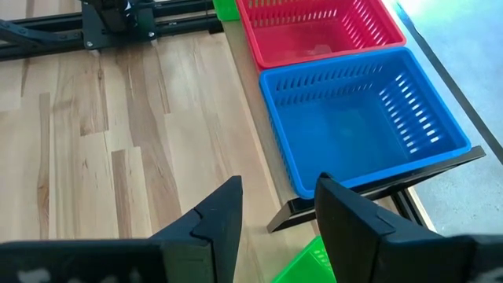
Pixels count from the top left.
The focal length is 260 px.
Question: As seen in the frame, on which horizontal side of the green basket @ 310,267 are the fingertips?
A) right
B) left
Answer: B) left

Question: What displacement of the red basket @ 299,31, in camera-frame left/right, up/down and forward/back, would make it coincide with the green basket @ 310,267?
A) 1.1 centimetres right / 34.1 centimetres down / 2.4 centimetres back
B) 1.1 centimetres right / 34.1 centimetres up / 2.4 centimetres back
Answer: A) 1.1 centimetres right / 34.1 centimetres down / 2.4 centimetres back

